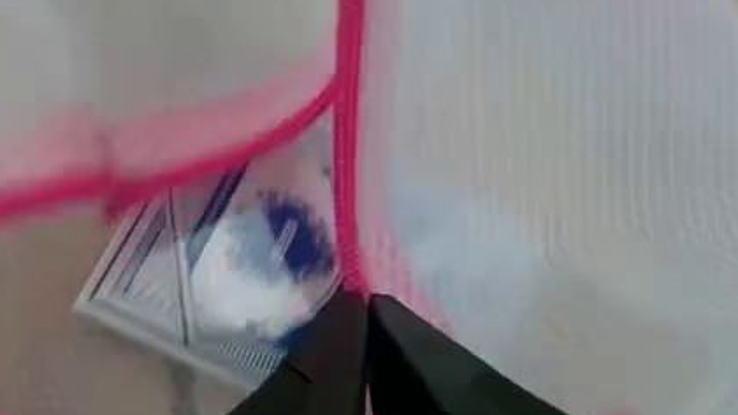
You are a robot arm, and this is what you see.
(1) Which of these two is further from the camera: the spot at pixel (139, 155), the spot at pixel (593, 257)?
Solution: The spot at pixel (593, 257)
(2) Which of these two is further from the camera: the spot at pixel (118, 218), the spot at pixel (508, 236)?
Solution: The spot at pixel (508, 236)
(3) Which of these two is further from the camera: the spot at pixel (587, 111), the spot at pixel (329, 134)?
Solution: The spot at pixel (587, 111)
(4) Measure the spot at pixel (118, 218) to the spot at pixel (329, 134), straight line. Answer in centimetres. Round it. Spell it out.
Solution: Six centimetres
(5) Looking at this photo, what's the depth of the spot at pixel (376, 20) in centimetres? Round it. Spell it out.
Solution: Seventeen centimetres
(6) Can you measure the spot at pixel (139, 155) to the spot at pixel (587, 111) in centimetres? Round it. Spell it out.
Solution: Fourteen centimetres
